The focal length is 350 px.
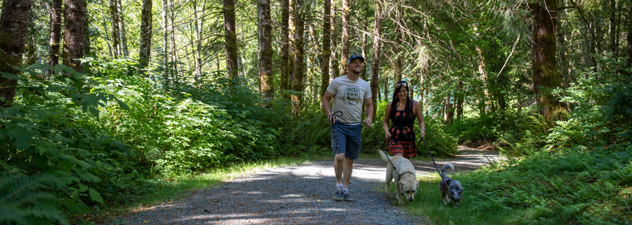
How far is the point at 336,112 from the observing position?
552cm

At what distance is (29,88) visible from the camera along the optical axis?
2850mm

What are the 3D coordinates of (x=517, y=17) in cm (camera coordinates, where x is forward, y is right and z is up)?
(866, 502, 237)

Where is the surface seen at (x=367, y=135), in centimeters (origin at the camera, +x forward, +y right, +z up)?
(1448, 215, -95)

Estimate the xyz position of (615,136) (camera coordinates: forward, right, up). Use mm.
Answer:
(7652, 6584, -517)

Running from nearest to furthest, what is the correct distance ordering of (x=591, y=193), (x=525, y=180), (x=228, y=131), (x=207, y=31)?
(x=591, y=193) → (x=525, y=180) → (x=228, y=131) → (x=207, y=31)

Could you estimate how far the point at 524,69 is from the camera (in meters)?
20.0

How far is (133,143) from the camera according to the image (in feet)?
21.8

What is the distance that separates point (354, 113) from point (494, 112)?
17.2 m

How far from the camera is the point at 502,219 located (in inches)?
174

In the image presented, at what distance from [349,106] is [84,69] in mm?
7110

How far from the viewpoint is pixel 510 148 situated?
1309 cm

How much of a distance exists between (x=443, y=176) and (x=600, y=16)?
18.9 metres

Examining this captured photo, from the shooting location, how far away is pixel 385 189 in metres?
6.50

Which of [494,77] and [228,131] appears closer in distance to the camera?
[228,131]

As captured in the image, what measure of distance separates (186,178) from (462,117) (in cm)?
2171

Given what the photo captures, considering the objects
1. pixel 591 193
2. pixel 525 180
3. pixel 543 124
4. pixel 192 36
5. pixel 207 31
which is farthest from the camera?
pixel 192 36

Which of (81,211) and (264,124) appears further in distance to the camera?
(264,124)

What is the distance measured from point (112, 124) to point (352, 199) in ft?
15.4

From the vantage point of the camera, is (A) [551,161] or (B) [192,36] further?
(B) [192,36]

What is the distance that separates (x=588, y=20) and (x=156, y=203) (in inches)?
874

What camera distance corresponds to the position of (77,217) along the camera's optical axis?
168 inches

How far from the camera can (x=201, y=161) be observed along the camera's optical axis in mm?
7824
